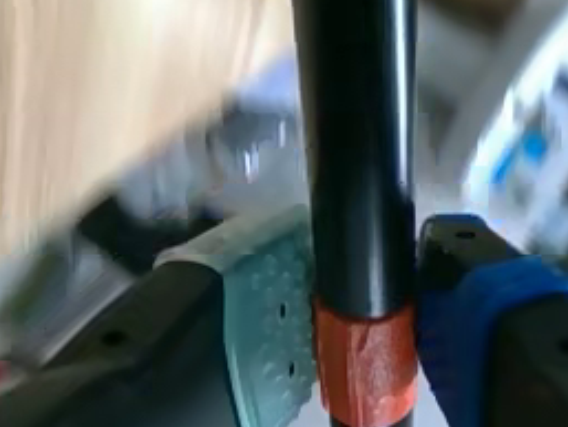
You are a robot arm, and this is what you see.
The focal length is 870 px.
Does the rod at 341,21 appear closer to the camera than the spot at 277,45 in this picture?
yep
Estimate, in the real 3D scene, the distance from the rod at 341,21 to the spot at 32,100. Use a full sentence.
The real-world distance between the rod at 341,21 and the spot at 32,100 is approximately 25 centimeters.
What's the depth of the spot at 32,100 in this frame? Use a full sentence.
From where the picture was taken, the spot at 32,100 is about 32 centimeters away.
the depth at the spot at 193,14? Use a full sentence.
Seen from the camera, the spot at 193,14 lies at a depth of 37 centimeters.
Depth-wise, the spot at 513,1 or the spot at 65,23: which comes first? Use a full sentence.
Between the spot at 513,1 and the spot at 65,23, the one closer to the camera is the spot at 65,23.
Less than 300 centimeters from the camera: is that where the spot at 480,142 is?
yep
How far away from the viewer does the spot at 60,36 sit? Use a full sentence.
The camera is separated from the spot at 60,36 by 31 centimeters.
